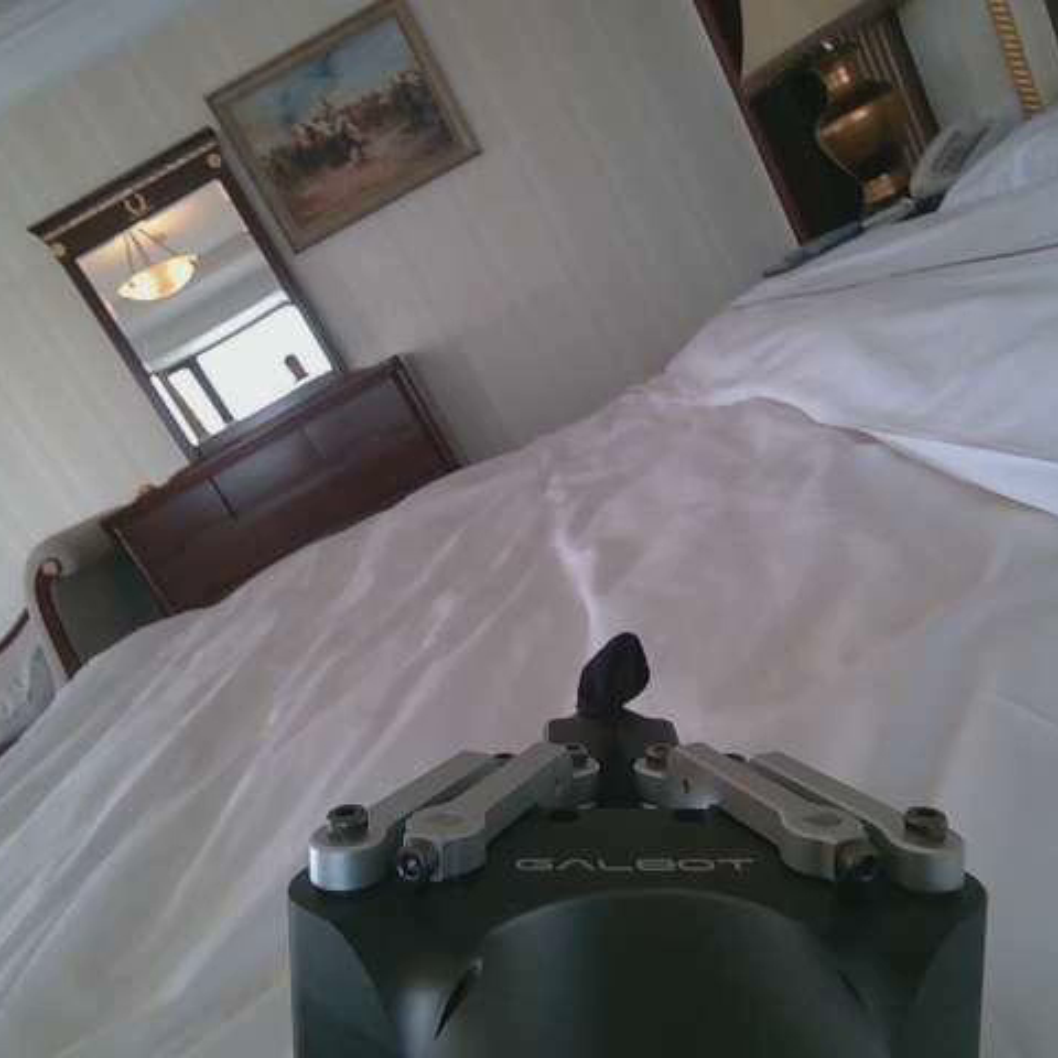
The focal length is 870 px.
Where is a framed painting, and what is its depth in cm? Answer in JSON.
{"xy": [344, 122], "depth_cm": 304.2}
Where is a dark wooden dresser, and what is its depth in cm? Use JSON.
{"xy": [360, 446], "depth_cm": 286.5}
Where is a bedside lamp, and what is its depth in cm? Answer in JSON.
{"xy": [860, 131], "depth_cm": 202.8}
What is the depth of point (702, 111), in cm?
316.2
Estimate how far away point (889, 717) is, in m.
0.314
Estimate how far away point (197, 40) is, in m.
2.933
